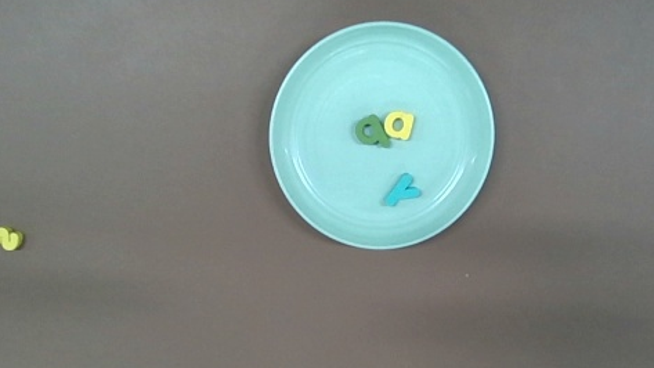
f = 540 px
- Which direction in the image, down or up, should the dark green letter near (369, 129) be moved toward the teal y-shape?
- down
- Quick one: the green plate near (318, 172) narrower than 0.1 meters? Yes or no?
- no
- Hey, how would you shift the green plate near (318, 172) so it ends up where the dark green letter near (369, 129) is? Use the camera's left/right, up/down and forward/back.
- right: 0.047 meters / up: 0.038 meters / back: 0.008 meters
